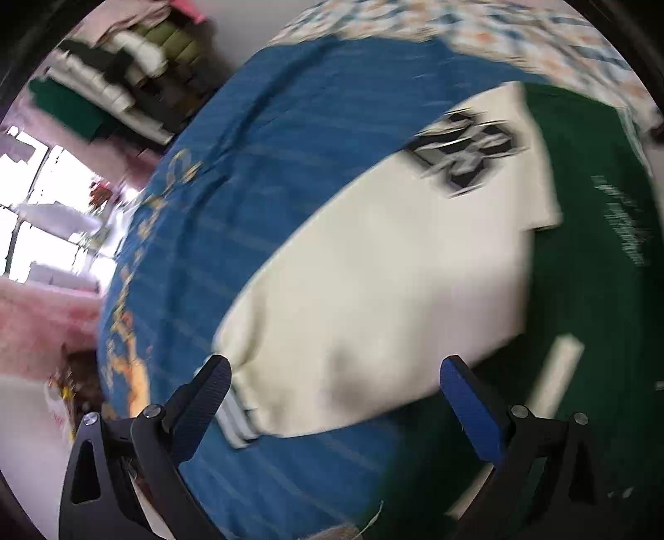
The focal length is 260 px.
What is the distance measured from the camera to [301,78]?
0.317m

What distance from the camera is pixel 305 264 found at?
186 mm

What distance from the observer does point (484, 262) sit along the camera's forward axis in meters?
0.147

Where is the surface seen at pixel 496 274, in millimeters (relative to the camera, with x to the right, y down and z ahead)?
(108, -5, 144)

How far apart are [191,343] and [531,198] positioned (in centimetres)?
35.4

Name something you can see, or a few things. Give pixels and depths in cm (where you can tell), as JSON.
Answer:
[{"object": "jacket", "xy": [589, 233]}, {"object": "cream sleeve", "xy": [374, 283], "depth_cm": 16.8}, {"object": "bright window", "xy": [46, 200]}]

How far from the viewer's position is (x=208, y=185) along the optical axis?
31.0cm

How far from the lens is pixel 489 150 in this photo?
165mm

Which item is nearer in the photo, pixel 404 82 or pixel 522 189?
pixel 522 189

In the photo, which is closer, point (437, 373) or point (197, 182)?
point (437, 373)

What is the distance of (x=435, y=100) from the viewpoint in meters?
0.222

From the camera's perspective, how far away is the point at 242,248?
25.8 centimetres

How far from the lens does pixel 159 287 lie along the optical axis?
291 mm

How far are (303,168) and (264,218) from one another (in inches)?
2.70

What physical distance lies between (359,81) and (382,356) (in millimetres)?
346

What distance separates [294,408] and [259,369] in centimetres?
4.1

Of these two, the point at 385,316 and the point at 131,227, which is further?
the point at 131,227

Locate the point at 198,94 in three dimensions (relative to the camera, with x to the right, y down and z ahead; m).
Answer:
(-0.969, -1.357, 1.302)
